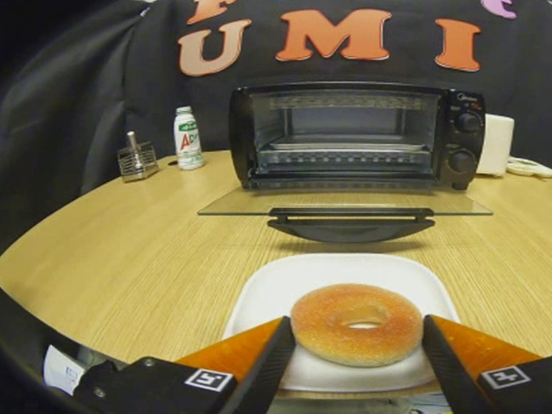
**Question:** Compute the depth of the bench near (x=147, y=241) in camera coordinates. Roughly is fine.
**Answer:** 33 cm

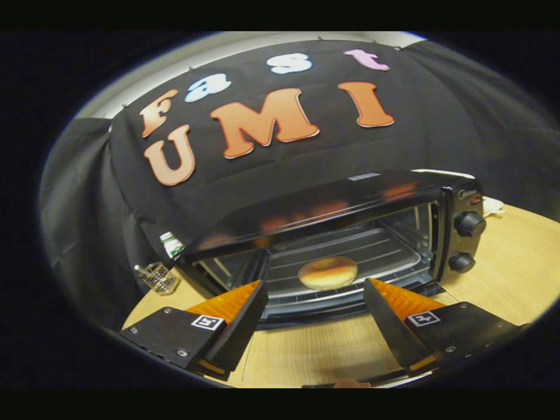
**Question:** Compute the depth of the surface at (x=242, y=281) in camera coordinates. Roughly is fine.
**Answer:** 28 cm

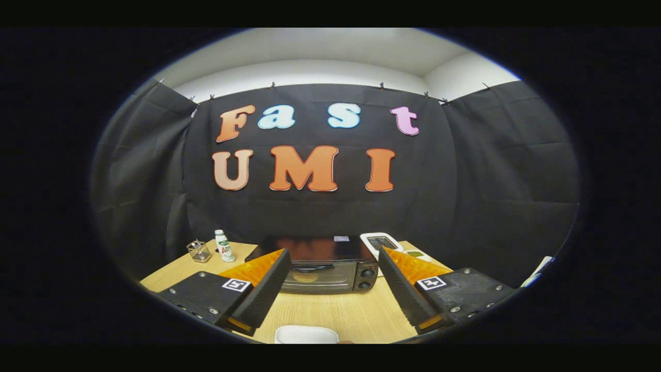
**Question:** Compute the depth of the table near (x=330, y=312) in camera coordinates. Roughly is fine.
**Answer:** 37 cm

